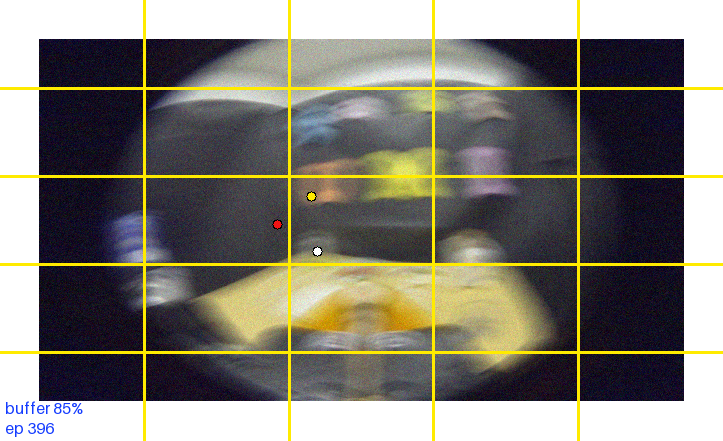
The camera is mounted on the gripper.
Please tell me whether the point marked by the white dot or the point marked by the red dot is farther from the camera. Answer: The point marked by the red dot sits farther back.
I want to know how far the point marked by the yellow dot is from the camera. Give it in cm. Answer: Its depth is about 101.3cm.
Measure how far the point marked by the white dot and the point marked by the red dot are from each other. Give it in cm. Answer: The distance is about 53.5cm.
